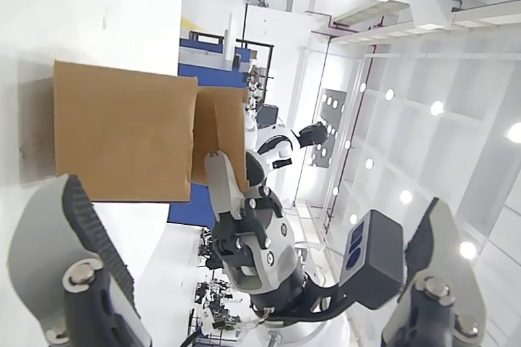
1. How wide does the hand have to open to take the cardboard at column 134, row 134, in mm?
82 millimetres, roughly.
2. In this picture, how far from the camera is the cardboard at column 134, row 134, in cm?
About 20.3 centimetres.
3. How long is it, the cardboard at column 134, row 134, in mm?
121 millimetres, roughly.
